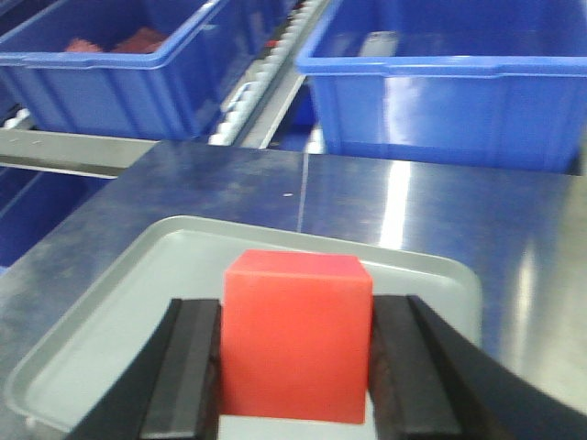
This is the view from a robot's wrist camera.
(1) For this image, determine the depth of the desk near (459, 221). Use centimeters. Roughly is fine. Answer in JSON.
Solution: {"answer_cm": 47}
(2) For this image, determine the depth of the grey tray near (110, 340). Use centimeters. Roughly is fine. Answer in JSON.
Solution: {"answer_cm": 40}
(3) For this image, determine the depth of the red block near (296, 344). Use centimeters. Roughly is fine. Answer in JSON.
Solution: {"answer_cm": 11}
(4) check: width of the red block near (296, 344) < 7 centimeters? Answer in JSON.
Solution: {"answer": true}
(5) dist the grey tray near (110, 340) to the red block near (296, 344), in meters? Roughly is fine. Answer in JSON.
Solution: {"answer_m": 0.35}
